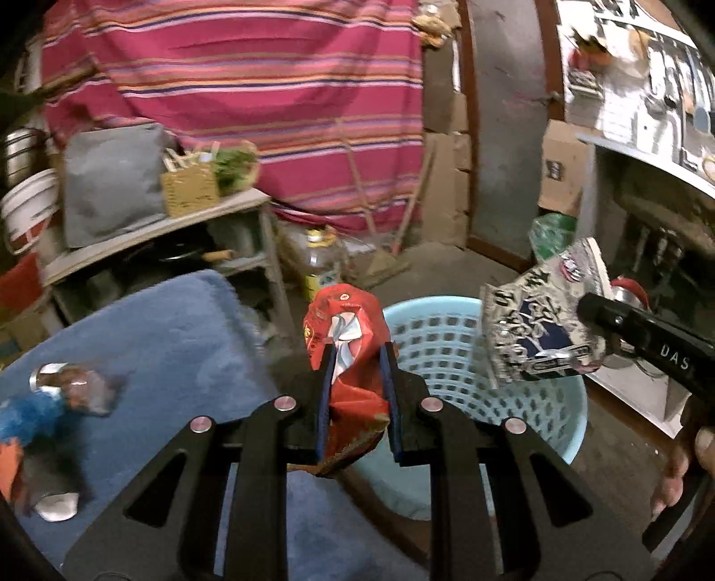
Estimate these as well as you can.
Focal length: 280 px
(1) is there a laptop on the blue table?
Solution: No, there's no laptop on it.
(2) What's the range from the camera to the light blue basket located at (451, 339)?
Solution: 0.340 metres
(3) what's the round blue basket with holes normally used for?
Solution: holding or draining things
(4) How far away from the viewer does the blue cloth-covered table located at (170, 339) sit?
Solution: 0.269 metres
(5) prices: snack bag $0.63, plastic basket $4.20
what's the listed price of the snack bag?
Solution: $0.63
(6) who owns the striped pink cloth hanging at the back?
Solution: Can't tell who owns it from the photo.
